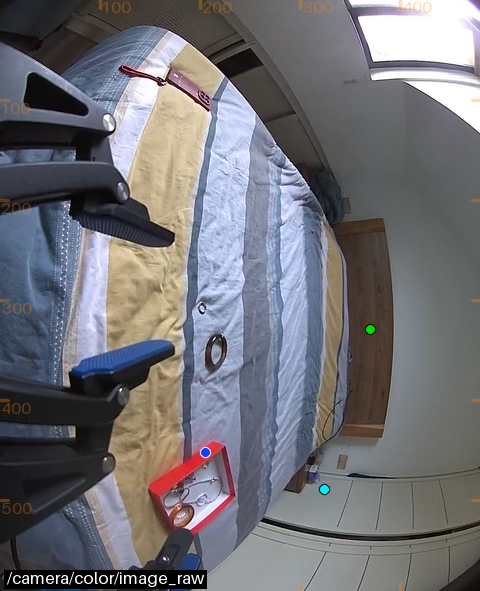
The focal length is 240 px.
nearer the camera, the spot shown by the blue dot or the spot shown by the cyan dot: the spot shown by the blue dot
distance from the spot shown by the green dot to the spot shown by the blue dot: 66.9 in
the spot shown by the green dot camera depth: 67.6 in
